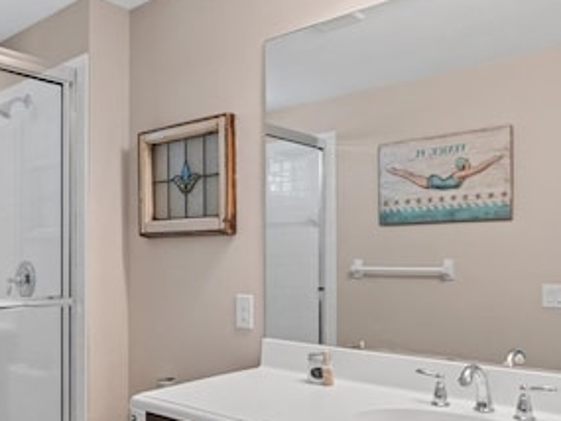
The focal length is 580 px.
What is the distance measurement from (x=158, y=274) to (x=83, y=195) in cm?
47

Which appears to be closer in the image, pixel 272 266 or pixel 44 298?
pixel 272 266

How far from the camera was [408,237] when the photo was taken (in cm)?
170

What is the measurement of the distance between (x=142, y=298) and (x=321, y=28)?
52.7 inches

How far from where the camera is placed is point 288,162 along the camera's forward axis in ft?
6.55

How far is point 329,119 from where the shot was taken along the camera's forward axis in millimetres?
1904

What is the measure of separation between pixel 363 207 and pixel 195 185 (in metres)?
0.77

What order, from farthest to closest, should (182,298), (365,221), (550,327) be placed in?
(182,298) → (365,221) → (550,327)

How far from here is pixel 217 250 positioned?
2201 mm

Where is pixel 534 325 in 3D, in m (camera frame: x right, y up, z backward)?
(0.64, -0.30, -1.48)

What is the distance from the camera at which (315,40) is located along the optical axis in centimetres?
195

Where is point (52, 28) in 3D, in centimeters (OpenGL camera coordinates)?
(-106, 83, -267)

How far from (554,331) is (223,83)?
1.42 metres

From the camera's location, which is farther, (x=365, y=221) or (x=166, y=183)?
(x=166, y=183)

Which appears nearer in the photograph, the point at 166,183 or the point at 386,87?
the point at 386,87

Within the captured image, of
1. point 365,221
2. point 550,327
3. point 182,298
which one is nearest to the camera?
point 550,327

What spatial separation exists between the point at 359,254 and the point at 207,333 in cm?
75

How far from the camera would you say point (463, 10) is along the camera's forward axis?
1657 mm

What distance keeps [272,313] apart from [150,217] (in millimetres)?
737

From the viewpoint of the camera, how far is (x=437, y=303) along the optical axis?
1.63 metres

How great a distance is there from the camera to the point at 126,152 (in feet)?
8.49

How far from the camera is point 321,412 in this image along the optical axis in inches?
55.9

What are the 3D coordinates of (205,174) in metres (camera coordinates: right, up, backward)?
(-0.30, 0.14, -2.25)
